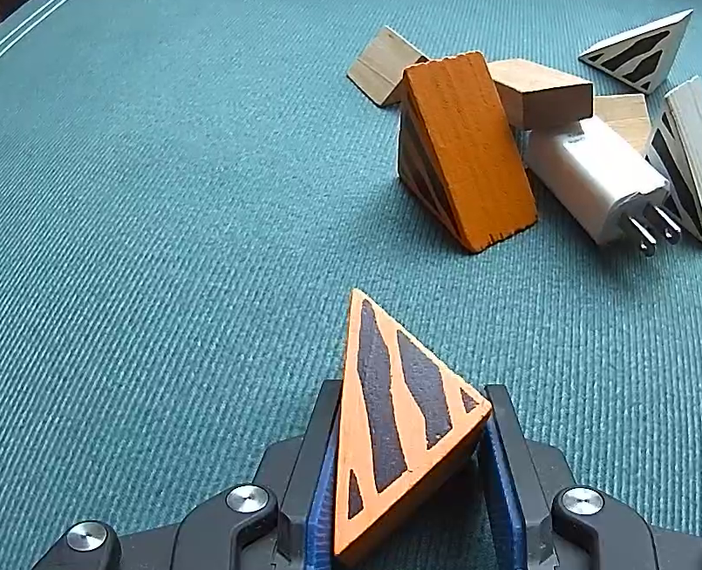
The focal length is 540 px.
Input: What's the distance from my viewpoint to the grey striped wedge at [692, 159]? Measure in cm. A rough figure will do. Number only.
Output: 15
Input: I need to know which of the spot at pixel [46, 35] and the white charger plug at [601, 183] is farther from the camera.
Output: spot at pixel [46, 35]
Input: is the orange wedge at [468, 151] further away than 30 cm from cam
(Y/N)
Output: N
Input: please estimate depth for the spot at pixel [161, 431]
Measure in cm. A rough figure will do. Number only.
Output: 13
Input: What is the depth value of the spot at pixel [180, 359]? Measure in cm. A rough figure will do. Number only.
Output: 14
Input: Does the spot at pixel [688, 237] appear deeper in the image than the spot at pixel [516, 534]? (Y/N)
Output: Y
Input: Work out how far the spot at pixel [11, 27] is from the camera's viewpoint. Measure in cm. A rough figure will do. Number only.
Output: 28
